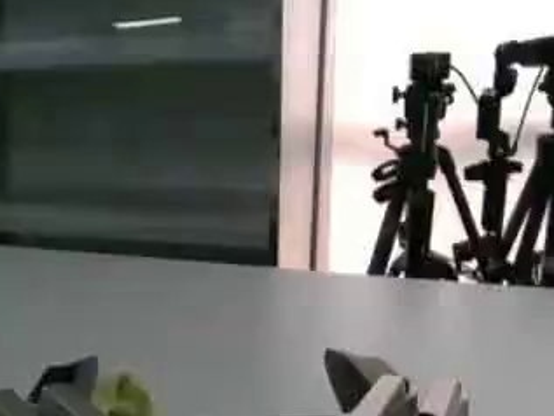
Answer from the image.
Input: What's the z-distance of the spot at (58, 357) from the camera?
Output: 43.8 cm
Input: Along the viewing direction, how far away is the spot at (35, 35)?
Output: 157.6 cm
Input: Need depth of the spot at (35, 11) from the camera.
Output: 156.4 cm
